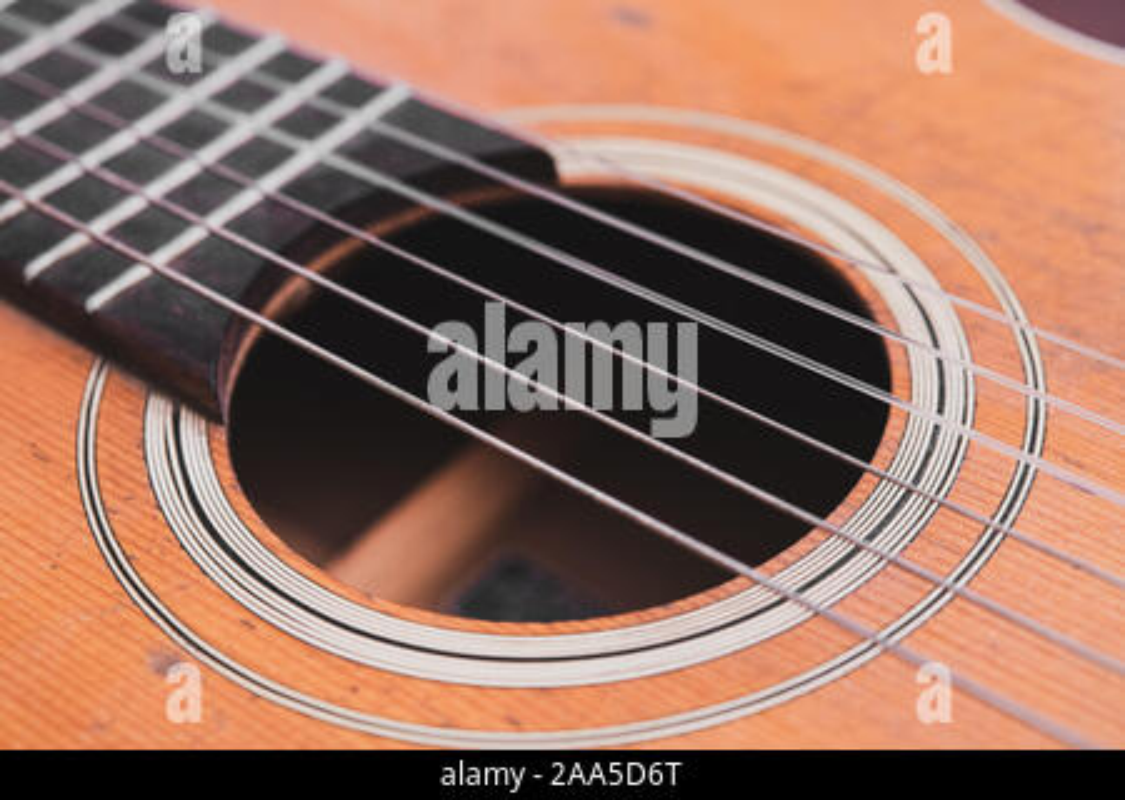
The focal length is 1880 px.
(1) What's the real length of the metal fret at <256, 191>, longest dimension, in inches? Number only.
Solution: 2.0
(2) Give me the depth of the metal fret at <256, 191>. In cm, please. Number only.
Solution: 24.6
